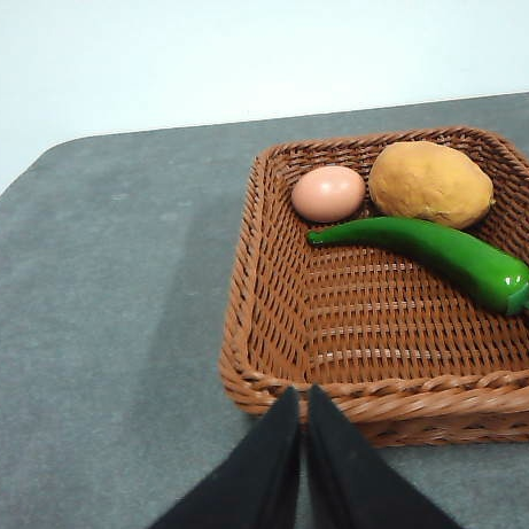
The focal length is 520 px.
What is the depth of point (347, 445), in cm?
9.2
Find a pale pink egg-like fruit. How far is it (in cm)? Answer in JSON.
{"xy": [329, 193], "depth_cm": 39.7}
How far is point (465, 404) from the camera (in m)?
0.191
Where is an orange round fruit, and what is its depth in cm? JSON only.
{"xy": [432, 184], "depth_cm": 35.8}
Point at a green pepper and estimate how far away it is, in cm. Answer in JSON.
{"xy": [445, 253], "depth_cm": 31.9}
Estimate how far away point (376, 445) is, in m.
0.241
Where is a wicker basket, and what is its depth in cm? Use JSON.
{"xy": [271, 343], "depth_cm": 25.7}
